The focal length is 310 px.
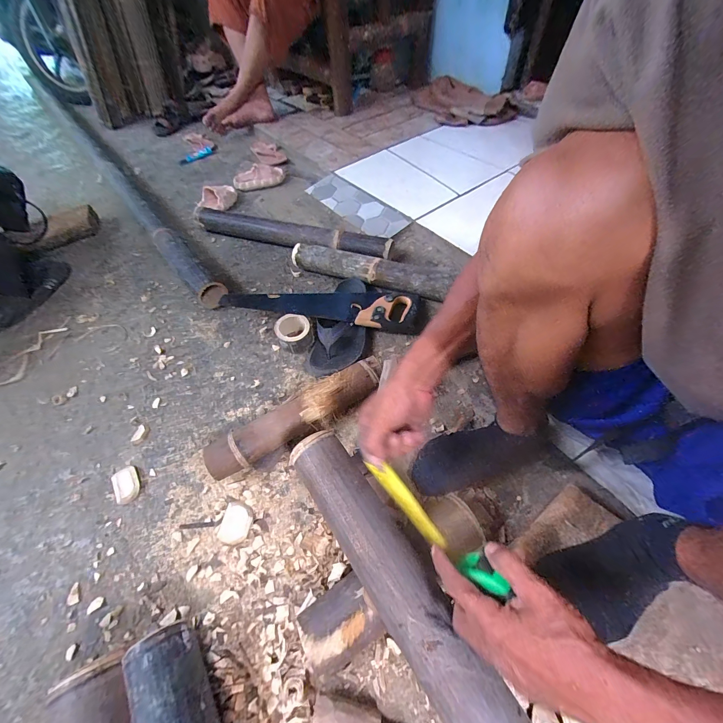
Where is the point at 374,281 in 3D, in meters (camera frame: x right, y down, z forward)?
(0.032, -0.195, 0.772)

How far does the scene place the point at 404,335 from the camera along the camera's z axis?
721mm

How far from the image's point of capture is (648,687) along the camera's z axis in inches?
8.69

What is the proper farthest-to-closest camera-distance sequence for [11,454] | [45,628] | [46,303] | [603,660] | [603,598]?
[46,303] > [11,454] > [45,628] > [603,598] > [603,660]

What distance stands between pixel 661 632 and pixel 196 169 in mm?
1685

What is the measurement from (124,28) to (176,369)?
1573 millimetres

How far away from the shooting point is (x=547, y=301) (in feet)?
0.74

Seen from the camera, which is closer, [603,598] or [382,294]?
[603,598]

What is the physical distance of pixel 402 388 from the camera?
15.85 inches

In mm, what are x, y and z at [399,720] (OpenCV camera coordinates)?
(48, 445, 390)

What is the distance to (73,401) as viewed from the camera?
65.4cm

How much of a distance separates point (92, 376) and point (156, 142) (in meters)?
1.14

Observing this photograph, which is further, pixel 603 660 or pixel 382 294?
pixel 382 294

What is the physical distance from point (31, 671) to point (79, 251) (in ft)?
3.19

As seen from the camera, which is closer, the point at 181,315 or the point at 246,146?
the point at 181,315

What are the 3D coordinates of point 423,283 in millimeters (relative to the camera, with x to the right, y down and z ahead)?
(144, -181, 729)

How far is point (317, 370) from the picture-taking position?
2.107 feet

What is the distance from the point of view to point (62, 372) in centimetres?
69.3

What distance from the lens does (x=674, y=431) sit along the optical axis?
12.39 inches

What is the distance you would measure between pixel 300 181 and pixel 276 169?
0.11 meters

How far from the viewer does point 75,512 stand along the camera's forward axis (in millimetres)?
537

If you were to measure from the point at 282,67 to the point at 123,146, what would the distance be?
0.74m

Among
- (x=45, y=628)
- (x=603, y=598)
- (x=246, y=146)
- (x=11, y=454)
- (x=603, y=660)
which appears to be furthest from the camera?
(x=246, y=146)
